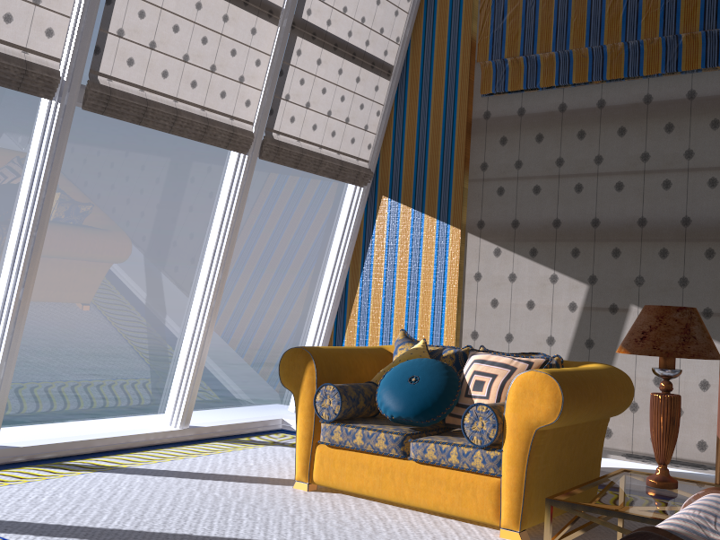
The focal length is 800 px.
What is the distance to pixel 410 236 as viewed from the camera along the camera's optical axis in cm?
680

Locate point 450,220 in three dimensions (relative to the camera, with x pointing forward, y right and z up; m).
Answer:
(6.57, 0.75, 0.41)

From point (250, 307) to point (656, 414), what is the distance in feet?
92.6

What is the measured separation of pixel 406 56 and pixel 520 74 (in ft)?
3.85

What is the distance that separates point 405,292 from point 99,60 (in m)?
3.10

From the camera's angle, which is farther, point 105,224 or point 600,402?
point 105,224

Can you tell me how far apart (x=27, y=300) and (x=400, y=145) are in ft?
11.0

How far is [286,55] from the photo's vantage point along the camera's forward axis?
595cm

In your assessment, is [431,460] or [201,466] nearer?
[431,460]

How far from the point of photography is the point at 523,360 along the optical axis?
4325 millimetres

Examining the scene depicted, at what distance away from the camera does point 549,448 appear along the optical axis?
12.6 feet

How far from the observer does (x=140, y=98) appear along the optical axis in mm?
5076

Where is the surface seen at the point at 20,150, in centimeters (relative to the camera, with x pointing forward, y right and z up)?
(2595, -1075, 380)

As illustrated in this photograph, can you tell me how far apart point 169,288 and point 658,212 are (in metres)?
25.2

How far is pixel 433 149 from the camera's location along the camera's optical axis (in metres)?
6.73

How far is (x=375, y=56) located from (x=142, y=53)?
2.28 metres

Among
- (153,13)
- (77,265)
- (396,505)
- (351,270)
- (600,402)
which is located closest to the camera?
(600,402)

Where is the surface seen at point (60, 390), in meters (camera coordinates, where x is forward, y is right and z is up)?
(27.20, -9.98, -4.03)

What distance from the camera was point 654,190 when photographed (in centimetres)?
561

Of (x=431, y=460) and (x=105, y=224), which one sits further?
(x=105, y=224)

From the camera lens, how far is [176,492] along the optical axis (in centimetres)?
441

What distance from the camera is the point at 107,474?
4761 mm

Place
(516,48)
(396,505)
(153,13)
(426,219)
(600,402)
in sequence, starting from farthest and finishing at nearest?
1. (426,219)
2. (516,48)
3. (153,13)
4. (396,505)
5. (600,402)
